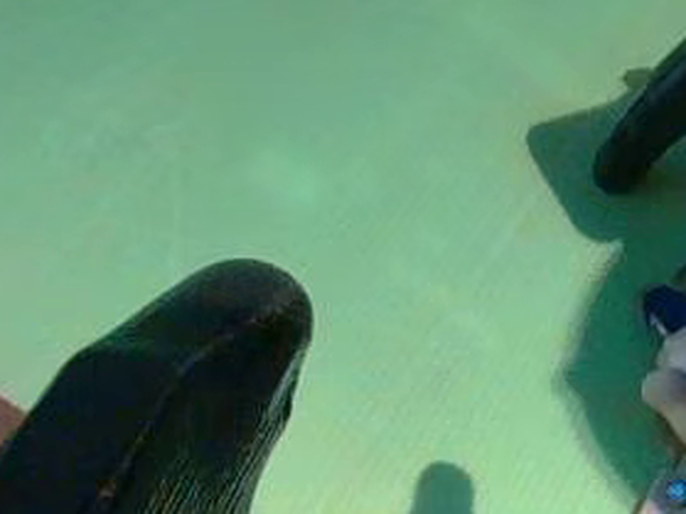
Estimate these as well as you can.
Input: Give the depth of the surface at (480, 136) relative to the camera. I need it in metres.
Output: 0.320 metres
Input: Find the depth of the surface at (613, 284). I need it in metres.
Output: 0.296 metres
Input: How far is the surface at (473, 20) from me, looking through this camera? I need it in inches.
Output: 13.6 inches
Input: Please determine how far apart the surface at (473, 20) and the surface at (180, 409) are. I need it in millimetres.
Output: 291 millimetres
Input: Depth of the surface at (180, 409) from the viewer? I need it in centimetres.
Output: 7.5 centimetres
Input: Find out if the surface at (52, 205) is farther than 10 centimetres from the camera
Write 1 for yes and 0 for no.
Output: 1
